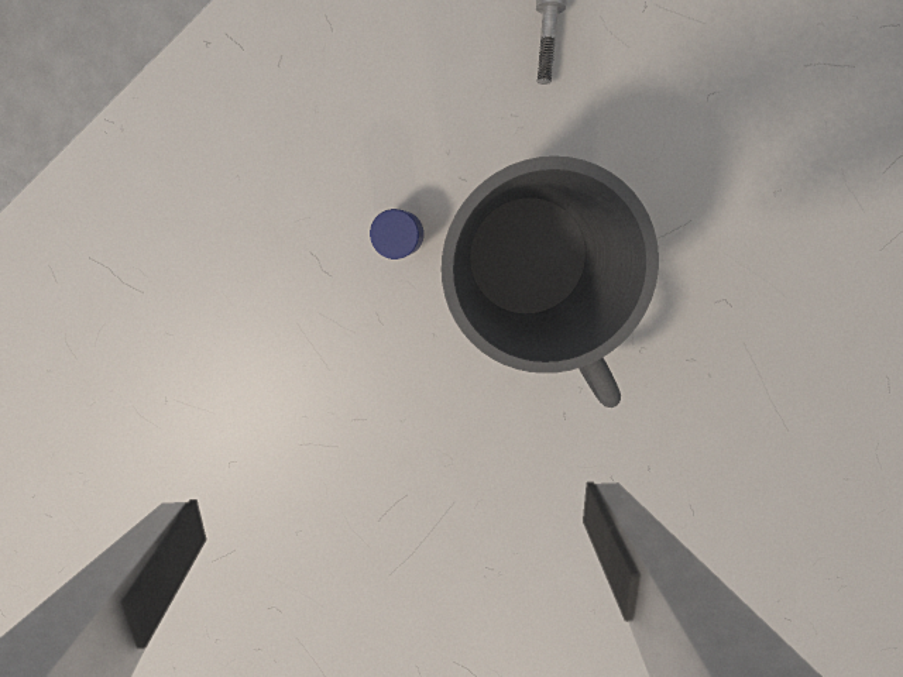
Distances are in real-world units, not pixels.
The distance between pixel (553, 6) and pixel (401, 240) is 5.5 in.
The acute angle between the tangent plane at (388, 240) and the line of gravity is 90°.
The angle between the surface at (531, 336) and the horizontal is 85°.
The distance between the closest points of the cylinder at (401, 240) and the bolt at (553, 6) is 3.8 in.
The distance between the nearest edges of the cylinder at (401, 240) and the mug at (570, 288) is 0.8 in.
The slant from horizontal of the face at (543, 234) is 0°.
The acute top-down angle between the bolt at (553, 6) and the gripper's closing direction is 86°.
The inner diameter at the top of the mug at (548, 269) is 3.1 in.
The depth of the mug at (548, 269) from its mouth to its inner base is 3.3 in.
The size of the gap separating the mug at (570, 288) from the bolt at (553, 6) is 2.1 in.
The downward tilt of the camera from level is 77°.
